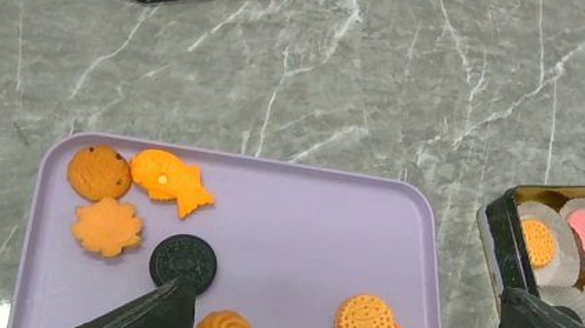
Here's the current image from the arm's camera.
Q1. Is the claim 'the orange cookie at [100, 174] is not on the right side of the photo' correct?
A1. yes

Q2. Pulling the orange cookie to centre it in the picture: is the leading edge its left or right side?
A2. right

